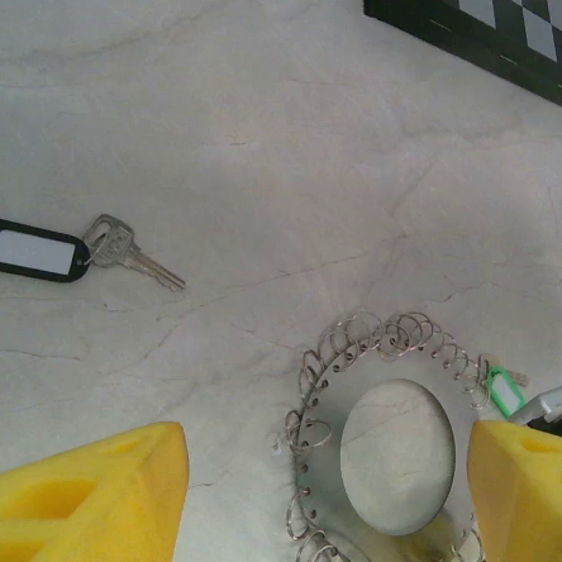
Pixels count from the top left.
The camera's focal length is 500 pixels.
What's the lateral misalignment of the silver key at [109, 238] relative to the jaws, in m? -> Left by 0.102 metres.
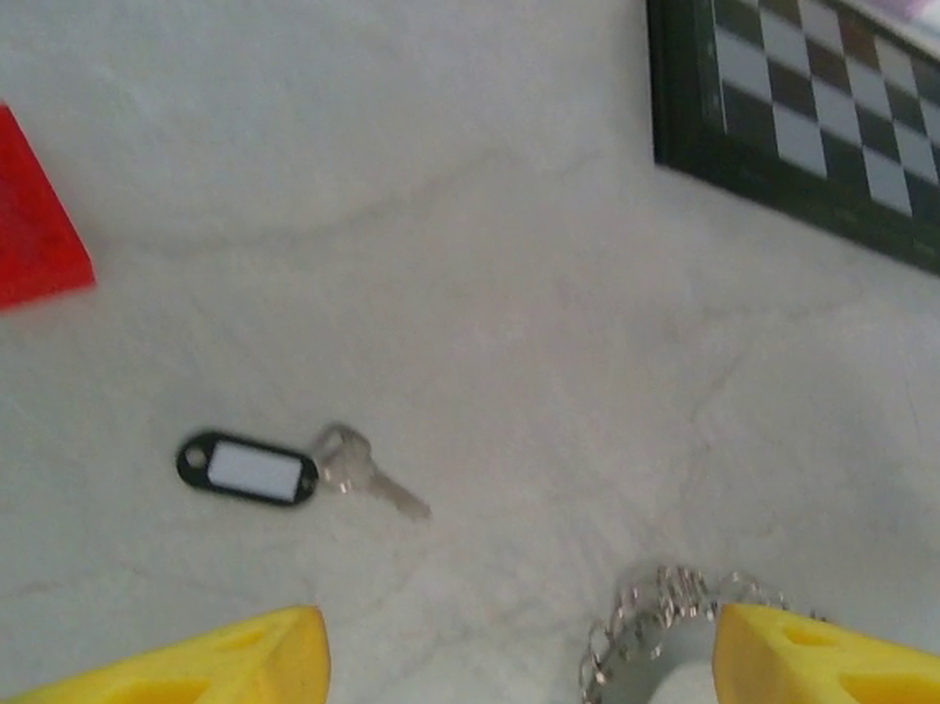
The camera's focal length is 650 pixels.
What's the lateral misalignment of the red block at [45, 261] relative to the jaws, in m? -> Left by 0.155 metres.
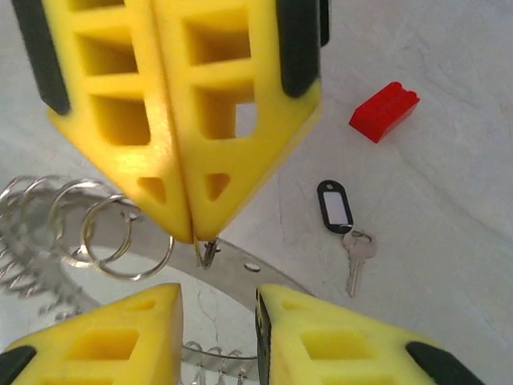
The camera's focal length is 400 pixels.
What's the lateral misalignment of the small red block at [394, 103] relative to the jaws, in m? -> Right by 0.161 metres.
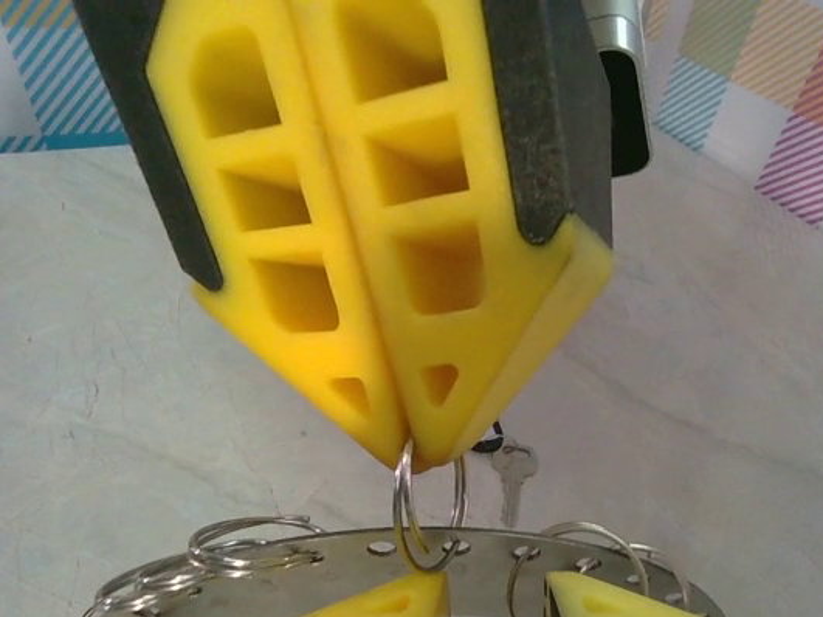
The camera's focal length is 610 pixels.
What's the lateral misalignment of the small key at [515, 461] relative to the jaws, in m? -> Right by 0.012 metres.
